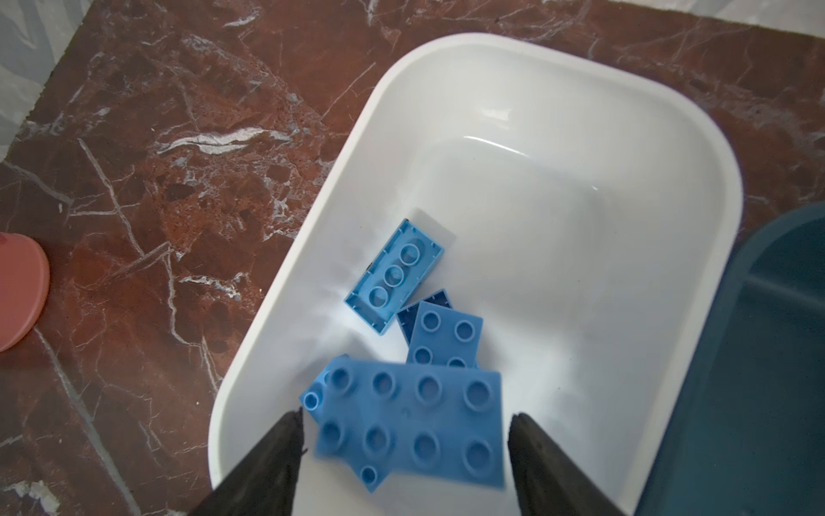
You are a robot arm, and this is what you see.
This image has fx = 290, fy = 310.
Before grasping the white tub at pixel (491, 49), what lateral and vertical alignment move is needed? Roughly is fine. 42 mm to the right and 110 mm up
Does aligning the hand with the small blue square at pixel (447, 339) involve moving right? yes
Along the approach vector, what's the offset from the TCP to the small blue square at pixel (447, 339)? Roughly is fine. about 46 mm
